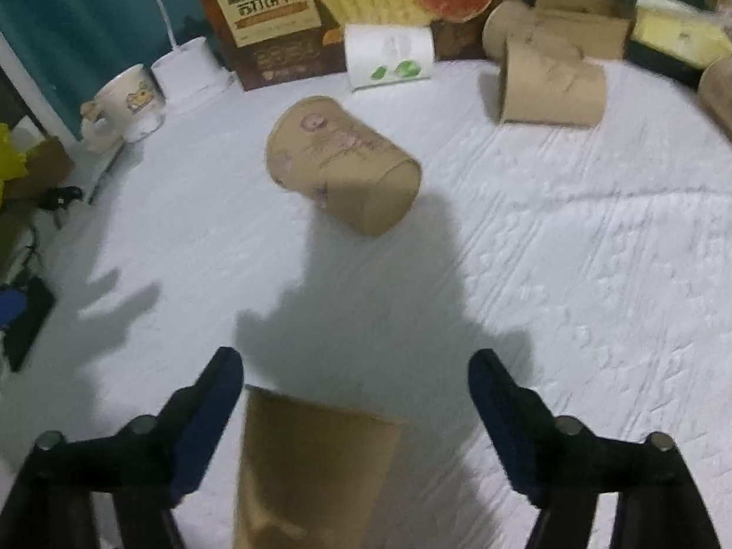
Would a robot that picked up the cream mug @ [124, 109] and carried it to the plain brown paper cup @ [323, 154] need to move it farther from the camera or closer to the camera? closer
The plain brown paper cup @ [323, 154] is the target. Which way does the cream mug have to move in the image to reach it, right or left? right
Is the 3 centimetres opening of the gripper too small for the plain brown paper cup @ [323, 154]? True or false? true
When the printed brown cup @ [545, 88] is moved to the cream mug, does it go right or left in the photo? left
Using the cream mug as the baseline, is the printed brown cup @ [545, 88] farther from the camera or closer to it? closer
